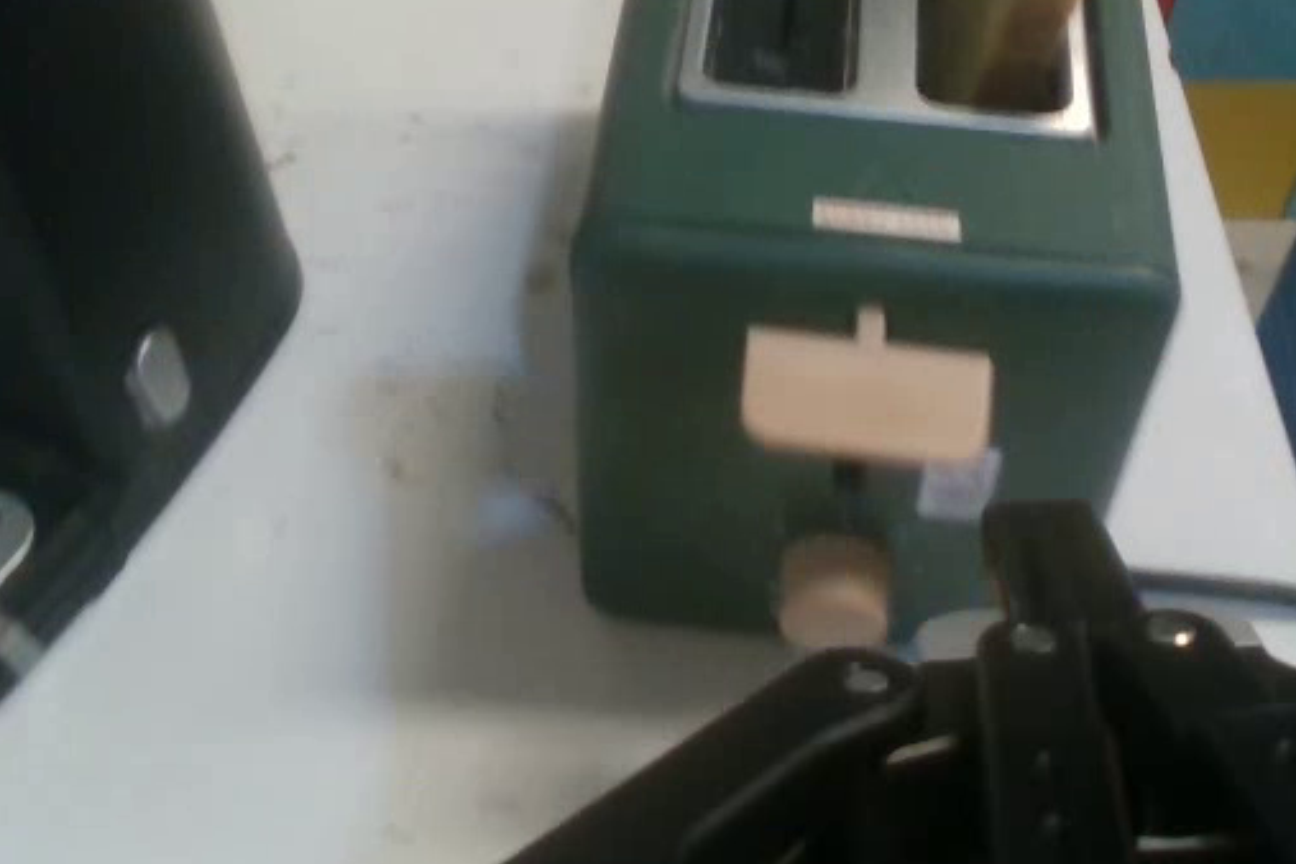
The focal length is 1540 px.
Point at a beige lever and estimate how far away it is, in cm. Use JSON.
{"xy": [834, 397], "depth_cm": 30.3}
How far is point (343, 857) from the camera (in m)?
0.380
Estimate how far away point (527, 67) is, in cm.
58.2
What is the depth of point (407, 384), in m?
0.480
